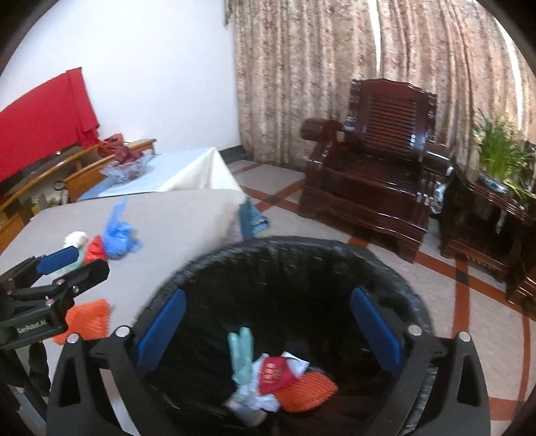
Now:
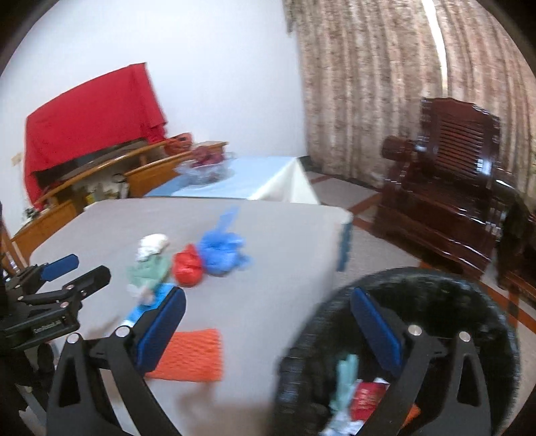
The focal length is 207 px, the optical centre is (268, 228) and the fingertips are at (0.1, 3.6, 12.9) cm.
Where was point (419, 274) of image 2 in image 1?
[284, 241]
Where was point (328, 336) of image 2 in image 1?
[190, 302]
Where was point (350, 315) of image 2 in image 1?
[208, 283]
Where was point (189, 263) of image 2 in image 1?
[93, 250]
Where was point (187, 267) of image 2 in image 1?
[92, 254]
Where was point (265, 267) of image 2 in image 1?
[152, 248]
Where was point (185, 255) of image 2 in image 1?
[91, 244]
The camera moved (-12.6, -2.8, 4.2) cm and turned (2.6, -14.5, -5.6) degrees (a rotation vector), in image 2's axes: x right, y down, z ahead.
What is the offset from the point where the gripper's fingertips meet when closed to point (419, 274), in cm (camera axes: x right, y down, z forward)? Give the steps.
Same point in image 1: (284, 241)
Lens distortion: too large to triangulate
Depth by eye ~ 23.3 cm
Right of the camera ~ 21.6 cm
Down from the camera ~ 6.5 cm
From the fingertips = (right, down, depth) - fingertips = (21.6, 6.5, 23.3) - (0.1, 3.6, 12.9) = (21.5, 2.9, 10.4) cm
Is that point where the fingertips would close? no
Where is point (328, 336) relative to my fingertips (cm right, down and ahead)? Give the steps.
Same point in image 1: (190, 302)
Lens distortion: too large to triangulate
Depth by eye ~ 20.2 cm
Right of the camera ~ 6.7 cm
Down from the camera ~ 12.0 cm
From the fingertips = (right, down, depth) - fingertips = (6.7, 12.0, 20.2) - (0.1, 3.6, 12.9) = (6.6, 8.4, 7.3) cm
Is that point where the fingertips would close? no
